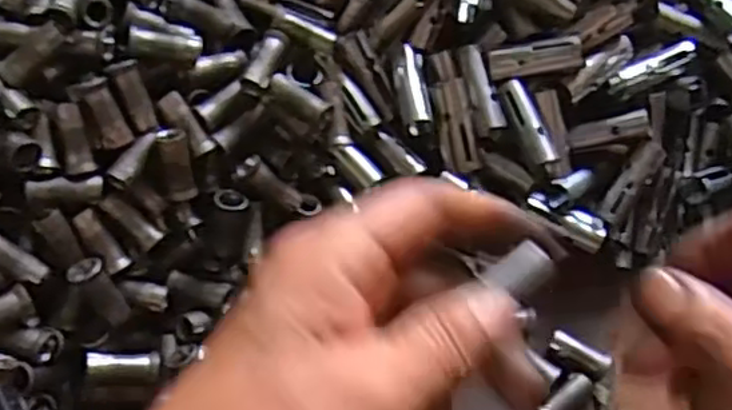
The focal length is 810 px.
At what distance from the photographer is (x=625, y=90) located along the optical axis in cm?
33.2

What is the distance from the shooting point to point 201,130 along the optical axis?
0.294m

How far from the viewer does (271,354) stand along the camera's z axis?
8.02 inches

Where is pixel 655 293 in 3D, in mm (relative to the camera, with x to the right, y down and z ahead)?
(87, 27, 244)

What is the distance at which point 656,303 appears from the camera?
0.795ft

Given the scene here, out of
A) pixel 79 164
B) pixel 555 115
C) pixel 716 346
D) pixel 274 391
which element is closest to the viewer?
pixel 274 391

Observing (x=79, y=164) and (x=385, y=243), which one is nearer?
(x=385, y=243)

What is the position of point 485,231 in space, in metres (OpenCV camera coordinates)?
(0.036, 0.008, 0.241)

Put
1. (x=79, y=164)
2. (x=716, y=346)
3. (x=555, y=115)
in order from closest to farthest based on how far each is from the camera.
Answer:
(x=716, y=346) < (x=79, y=164) < (x=555, y=115)

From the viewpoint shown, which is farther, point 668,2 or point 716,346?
point 668,2

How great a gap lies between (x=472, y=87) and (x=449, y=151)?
0.028 meters

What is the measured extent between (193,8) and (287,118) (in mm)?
53

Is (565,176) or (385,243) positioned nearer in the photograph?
(385,243)

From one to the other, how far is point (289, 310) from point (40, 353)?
114 mm

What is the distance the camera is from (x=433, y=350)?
214 mm

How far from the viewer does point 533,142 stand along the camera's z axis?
1.033 ft

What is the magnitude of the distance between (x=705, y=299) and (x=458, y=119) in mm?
121

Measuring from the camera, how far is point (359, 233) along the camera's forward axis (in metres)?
0.224

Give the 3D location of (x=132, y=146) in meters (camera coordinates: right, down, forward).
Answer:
(-0.082, -0.021, 0.288)

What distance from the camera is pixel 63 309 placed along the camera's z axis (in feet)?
0.955

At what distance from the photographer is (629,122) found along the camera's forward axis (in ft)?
1.066

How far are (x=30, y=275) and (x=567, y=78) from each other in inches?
8.35

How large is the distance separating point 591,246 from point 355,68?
0.119 metres
